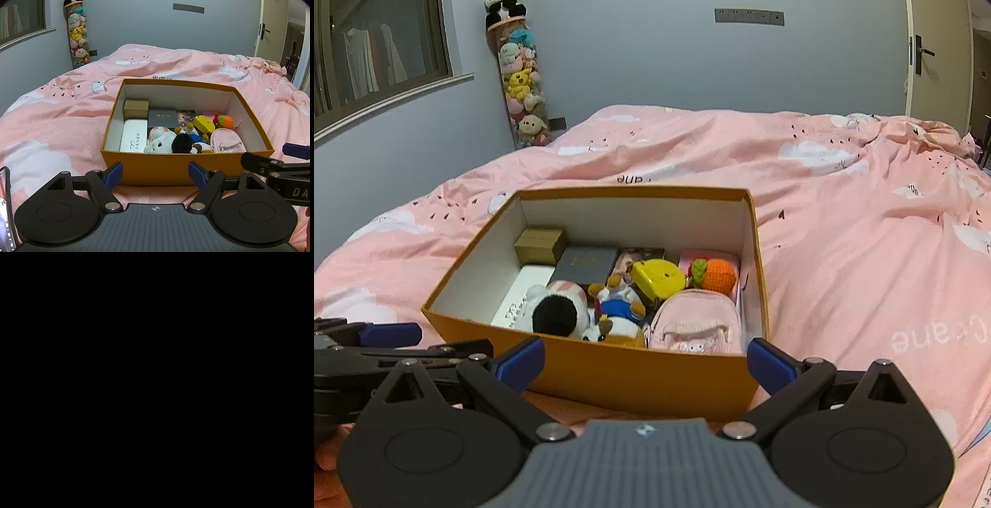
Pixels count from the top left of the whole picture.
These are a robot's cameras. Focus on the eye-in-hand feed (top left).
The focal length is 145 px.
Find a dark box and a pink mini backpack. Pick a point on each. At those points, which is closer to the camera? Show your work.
Dark box: pixel (162, 118), depth ~ 32.3 cm
Pink mini backpack: pixel (227, 140), depth ~ 26.2 cm
Comparison: 26.2 < 32.3
Closer to the camera: pink mini backpack
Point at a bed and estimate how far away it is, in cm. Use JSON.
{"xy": [58, 120], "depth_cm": 24.3}
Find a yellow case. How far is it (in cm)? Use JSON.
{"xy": [203, 124], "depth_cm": 28.3}
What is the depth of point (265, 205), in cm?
4.9
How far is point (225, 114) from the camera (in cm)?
35.3
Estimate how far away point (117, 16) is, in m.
1.236
